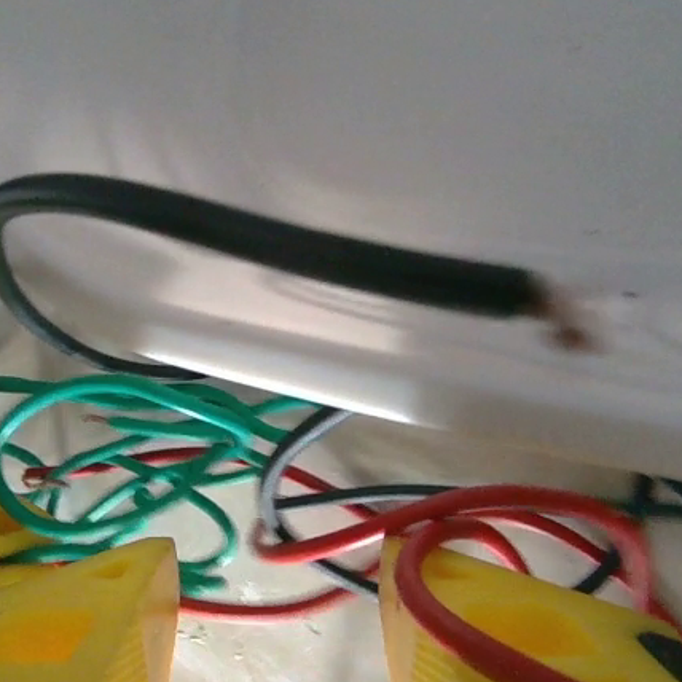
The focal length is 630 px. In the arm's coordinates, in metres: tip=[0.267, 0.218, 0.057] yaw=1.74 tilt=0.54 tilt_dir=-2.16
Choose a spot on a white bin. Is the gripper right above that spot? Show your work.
White bin: at (403, 104)
Where the gripper would land: (362, 480)
Offset right in the image ≈ 0.009 m
Offset up in the image ≈ 0.077 m
Image right, in the arm's axes = (cos(yaw), sin(yaw)) = (cos(1.74), sin(1.74)) = (-0.168, 0.986)
Image up, in the arm's axes = (-sin(yaw), cos(yaw)) = (-0.986, -0.168)
Move = offset right × image right + offset up × image up = 0.009 × (-0.168, 0.986) + 0.077 × (-0.986, -0.168) = (-0.077, -0.004) m
New position = tip + move = (0.267, 0.218) + (-0.077, -0.004) = (0.190, 0.214) m
Distance to move = √((-0.077)² + (-0.004)²) = 0.077 m
Lined up (within 0.02 m)? 0.077 ≥ 0.02, so no
